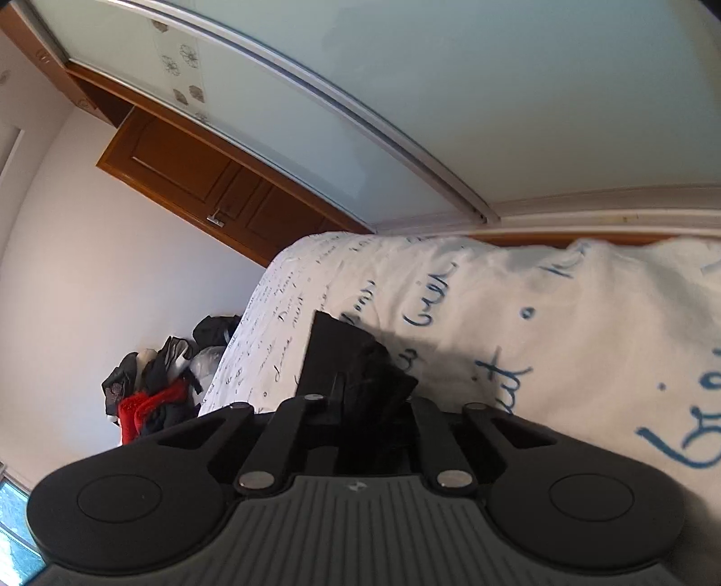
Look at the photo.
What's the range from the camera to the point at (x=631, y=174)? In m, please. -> around 0.397 m
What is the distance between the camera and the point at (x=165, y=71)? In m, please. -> around 0.723 m
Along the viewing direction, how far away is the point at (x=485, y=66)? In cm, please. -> around 37.8 cm
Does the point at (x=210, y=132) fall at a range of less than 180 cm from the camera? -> yes
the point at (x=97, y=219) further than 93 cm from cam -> yes
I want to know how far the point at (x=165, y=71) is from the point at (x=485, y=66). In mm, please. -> around 922 mm
